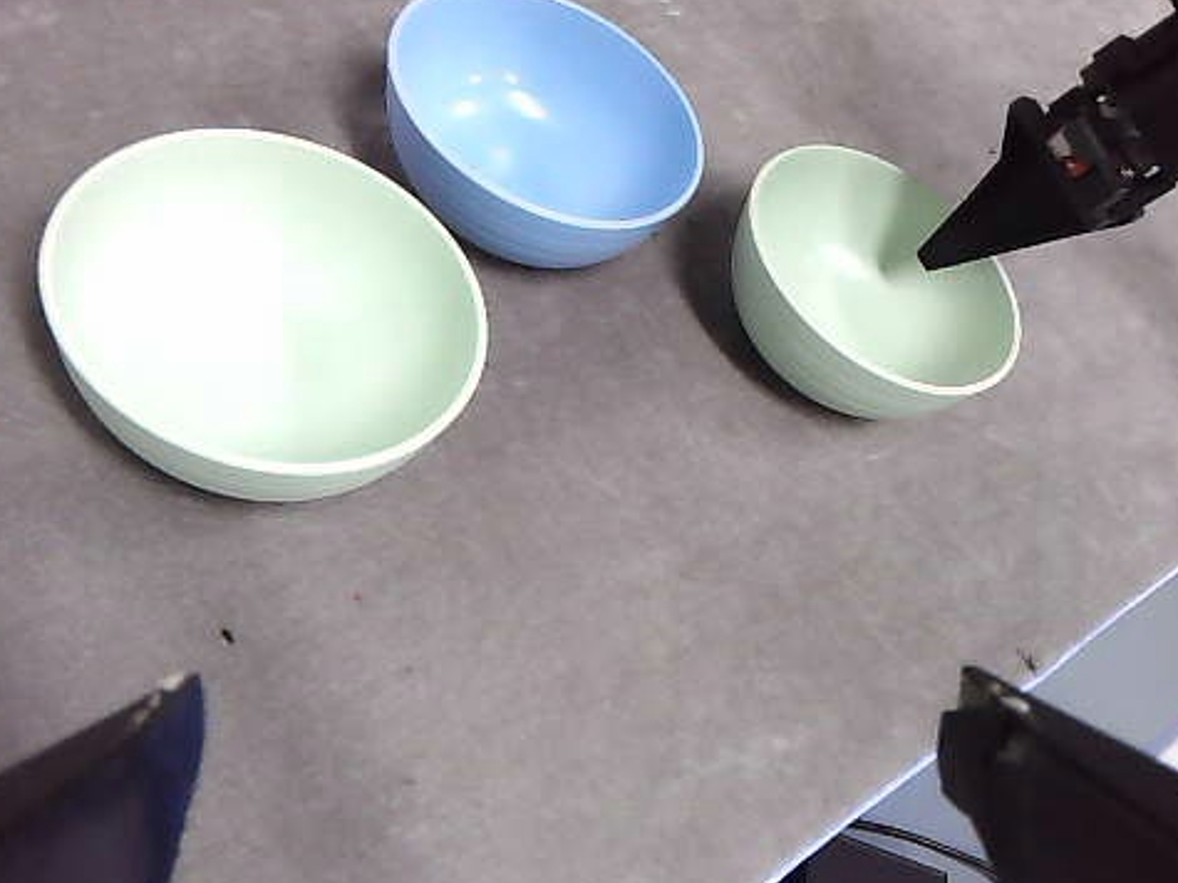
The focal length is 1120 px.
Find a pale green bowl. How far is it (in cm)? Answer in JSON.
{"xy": [266, 318], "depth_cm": 40.6}
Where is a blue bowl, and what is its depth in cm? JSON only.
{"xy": [546, 135], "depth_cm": 51.7}
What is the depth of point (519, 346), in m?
0.462
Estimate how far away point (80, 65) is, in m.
0.448
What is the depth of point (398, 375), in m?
0.398
